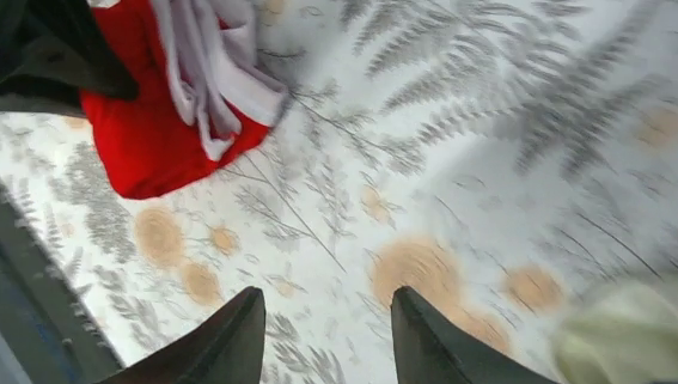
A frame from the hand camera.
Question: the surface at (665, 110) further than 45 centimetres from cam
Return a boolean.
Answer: False

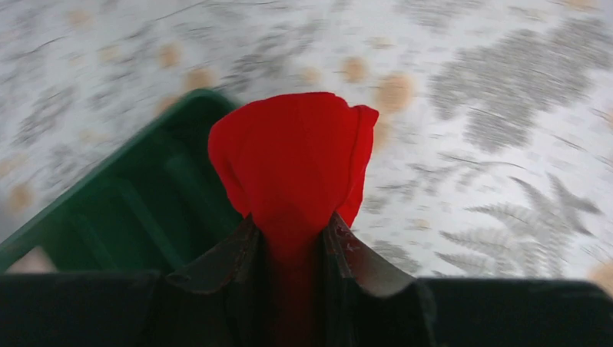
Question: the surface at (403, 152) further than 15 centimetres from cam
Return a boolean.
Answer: True

